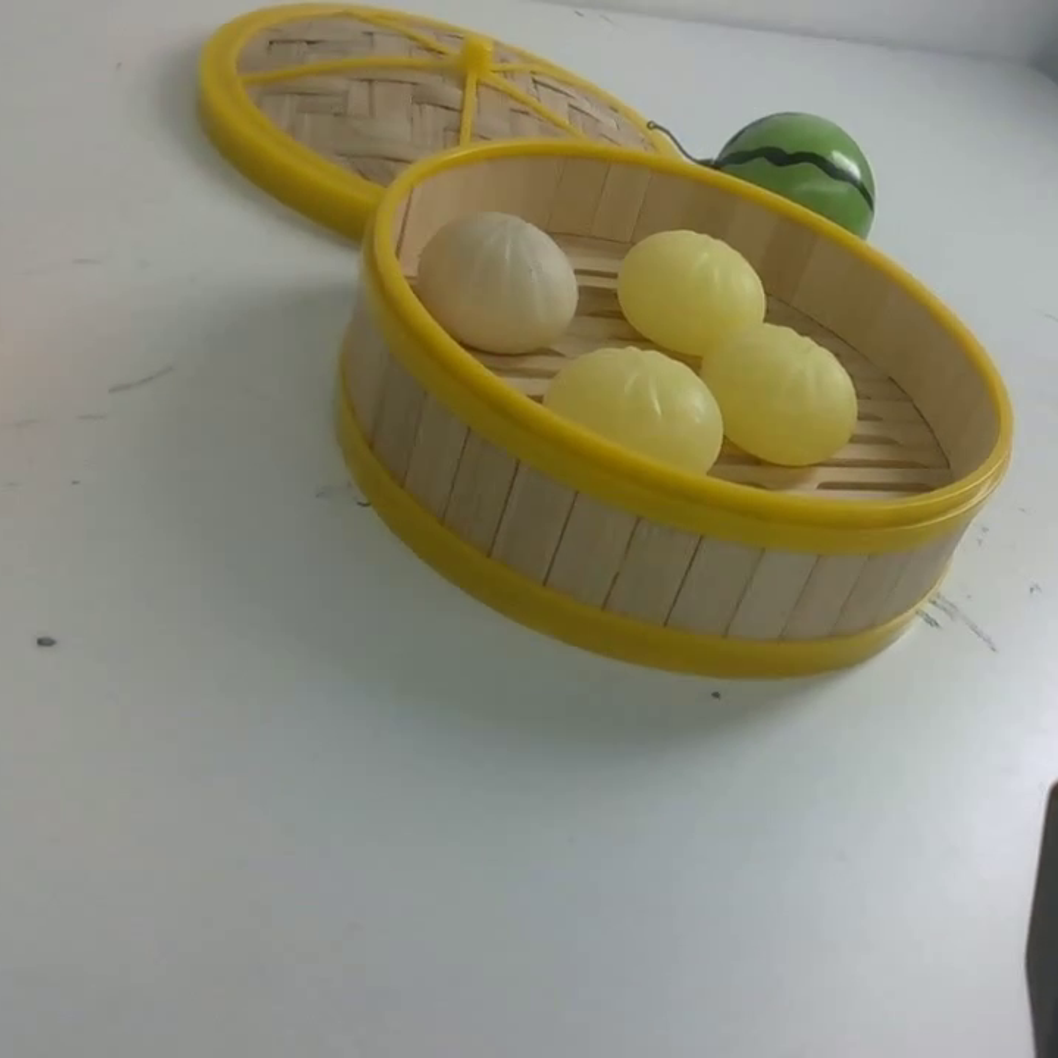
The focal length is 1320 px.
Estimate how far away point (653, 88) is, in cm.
77.5
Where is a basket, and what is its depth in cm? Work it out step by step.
Pixel: (750, 570)
Edge pixels: (363, 295), (961, 534)
Apparent size = √((961 - 363)² + (534 - 295)²) = 644 px
Physical size ≈ 19.5 cm
Distance = focal length × physical size / apparent size = 1320 × 19.5 / 644 = 40.0 cm
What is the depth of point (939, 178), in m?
0.821
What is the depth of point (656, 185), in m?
0.525
